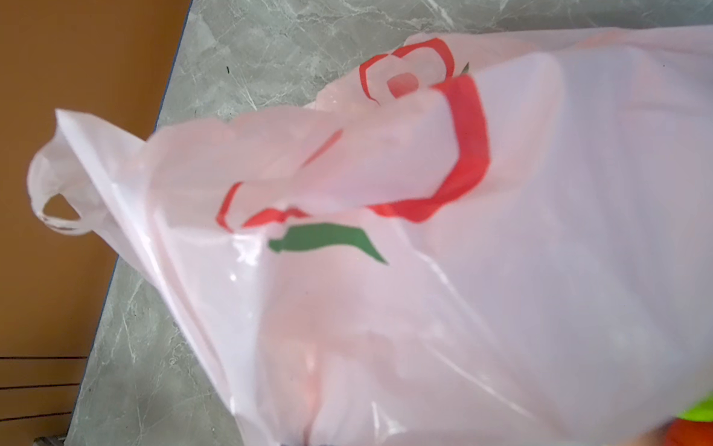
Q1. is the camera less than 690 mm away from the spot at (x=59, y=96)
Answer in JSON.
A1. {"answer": true}

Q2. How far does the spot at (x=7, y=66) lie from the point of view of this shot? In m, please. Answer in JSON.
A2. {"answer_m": 0.431}

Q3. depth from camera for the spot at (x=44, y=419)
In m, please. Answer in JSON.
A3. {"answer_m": 0.507}

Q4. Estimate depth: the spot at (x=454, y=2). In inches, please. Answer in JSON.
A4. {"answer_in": 14.4}

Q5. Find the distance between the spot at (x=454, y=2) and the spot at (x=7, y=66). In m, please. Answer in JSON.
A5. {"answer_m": 0.495}

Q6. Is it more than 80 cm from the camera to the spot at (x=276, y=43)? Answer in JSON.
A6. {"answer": false}

